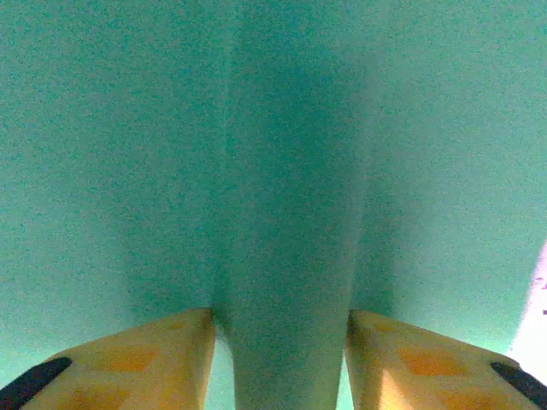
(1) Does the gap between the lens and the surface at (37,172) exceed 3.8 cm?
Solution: Yes.
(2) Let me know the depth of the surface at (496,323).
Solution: 9.8 cm.
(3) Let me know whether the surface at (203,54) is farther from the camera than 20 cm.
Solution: No.
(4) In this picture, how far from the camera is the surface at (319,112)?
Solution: 7.4 cm.
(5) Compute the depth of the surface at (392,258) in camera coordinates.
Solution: 8.9 cm.
